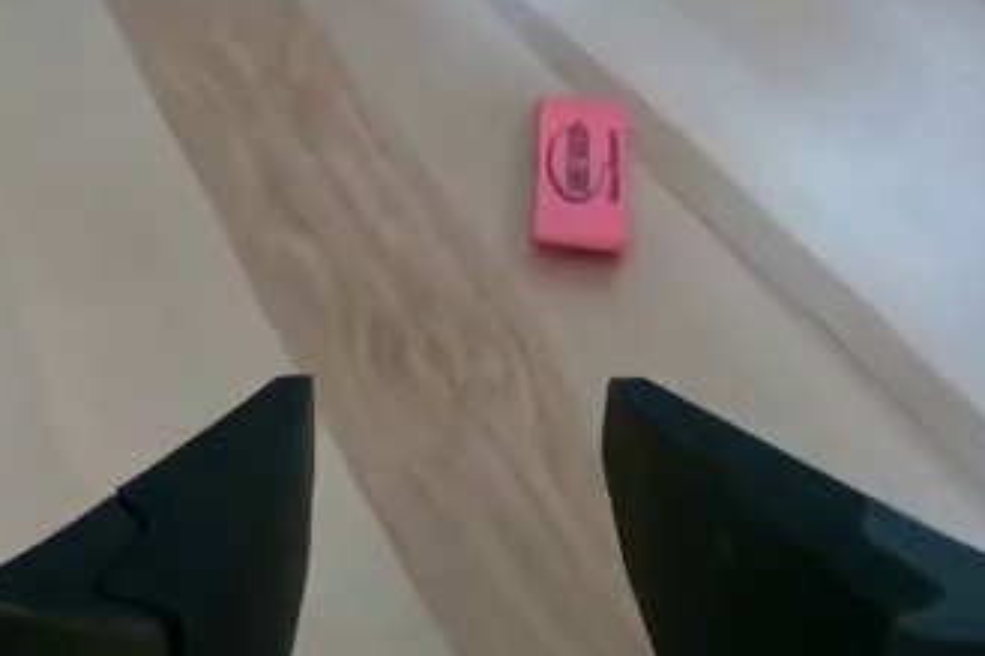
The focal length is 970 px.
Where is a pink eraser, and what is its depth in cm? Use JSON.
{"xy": [582, 202], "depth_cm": 19.6}
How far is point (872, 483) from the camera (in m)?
0.164
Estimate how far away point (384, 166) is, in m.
0.214
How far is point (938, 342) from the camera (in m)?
0.183
